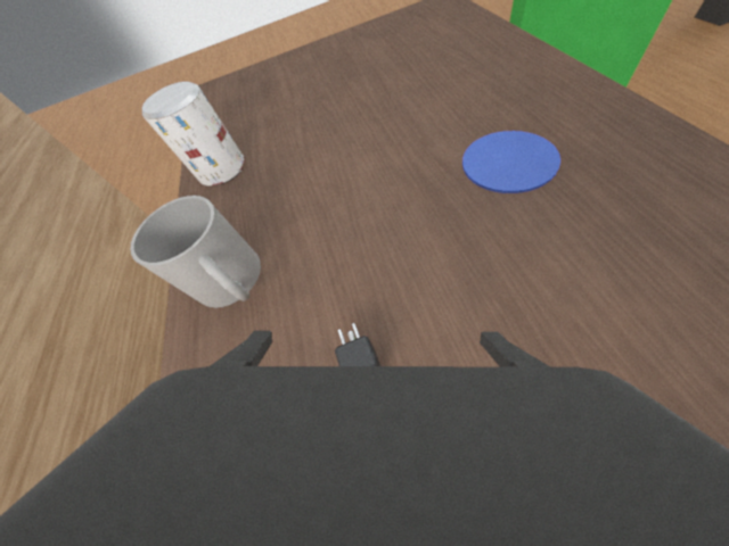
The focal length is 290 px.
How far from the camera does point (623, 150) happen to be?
1.022ft

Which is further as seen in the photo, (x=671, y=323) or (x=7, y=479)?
(x=7, y=479)

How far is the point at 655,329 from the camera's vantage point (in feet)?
0.72

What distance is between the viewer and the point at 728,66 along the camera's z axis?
1608 millimetres

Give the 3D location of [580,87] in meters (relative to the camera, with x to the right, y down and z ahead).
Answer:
(0.281, -0.242, 0.379)

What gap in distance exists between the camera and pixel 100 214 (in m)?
0.69

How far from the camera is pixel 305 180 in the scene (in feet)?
1.28

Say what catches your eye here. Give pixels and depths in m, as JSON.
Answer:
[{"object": "can", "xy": [194, 133], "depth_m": 0.358}, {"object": "mug", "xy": [187, 269], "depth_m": 0.252}, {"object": "coaster", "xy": [510, 162], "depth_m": 0.330}, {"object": "plug", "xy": [357, 352], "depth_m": 0.221}]

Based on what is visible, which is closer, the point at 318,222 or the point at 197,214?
the point at 197,214

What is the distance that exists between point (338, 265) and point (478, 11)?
1.933 ft

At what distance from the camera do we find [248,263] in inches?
12.01

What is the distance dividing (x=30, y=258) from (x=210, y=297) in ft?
1.58

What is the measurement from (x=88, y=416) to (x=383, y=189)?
63.2 cm

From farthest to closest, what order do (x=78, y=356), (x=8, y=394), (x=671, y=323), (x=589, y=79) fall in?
(x=78, y=356)
(x=8, y=394)
(x=589, y=79)
(x=671, y=323)

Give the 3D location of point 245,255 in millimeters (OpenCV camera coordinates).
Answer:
(-123, -18, 300)

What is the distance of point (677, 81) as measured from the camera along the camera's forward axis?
1.63 metres

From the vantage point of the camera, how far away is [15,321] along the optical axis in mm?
454

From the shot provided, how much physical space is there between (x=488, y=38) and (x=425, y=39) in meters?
0.11
